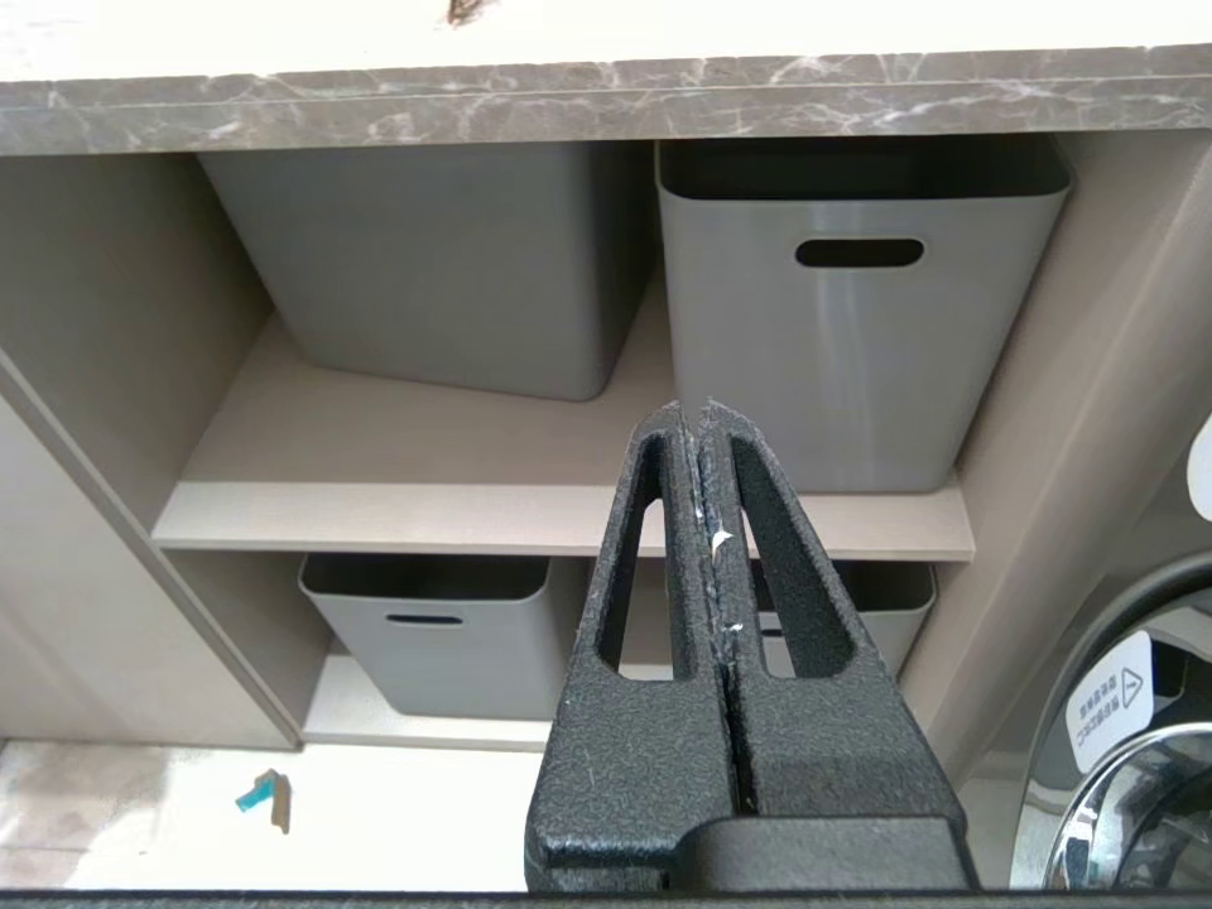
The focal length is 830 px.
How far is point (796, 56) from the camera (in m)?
0.348
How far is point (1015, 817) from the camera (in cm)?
58.8
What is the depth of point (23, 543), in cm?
71.8
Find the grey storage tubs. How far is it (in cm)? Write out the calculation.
Position in the image: (862, 316)
Edge pixels: (671, 318), (1016, 313)
Size in pixels = sqrt((1016 - 671)^2 + (318 - 313)^2) = 345 px
Real size ≈ 23.5 cm
Depth = focal length * real size / size in pixels = 830 * 23.5 / 345 = 56.5 cm
